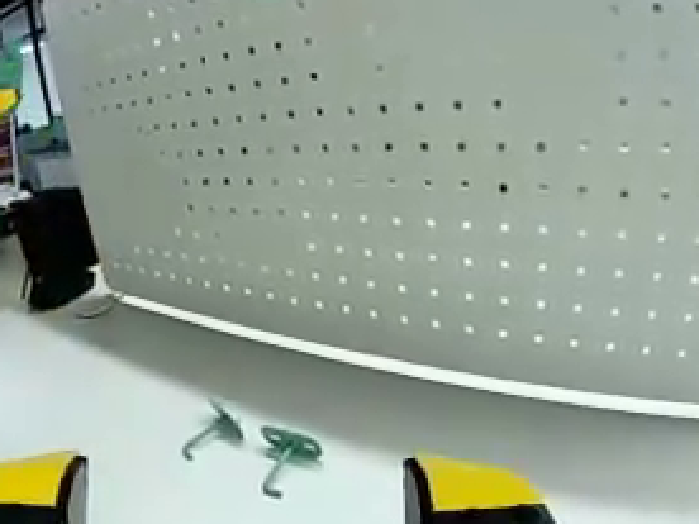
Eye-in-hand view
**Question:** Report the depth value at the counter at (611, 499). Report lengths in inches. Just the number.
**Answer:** 10.5

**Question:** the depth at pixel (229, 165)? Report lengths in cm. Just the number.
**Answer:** 42.8

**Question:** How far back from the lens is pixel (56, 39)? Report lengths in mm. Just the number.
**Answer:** 482

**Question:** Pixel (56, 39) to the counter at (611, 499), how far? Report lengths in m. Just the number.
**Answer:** 0.643

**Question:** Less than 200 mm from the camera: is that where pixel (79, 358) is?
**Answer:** no

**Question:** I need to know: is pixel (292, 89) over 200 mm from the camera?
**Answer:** yes

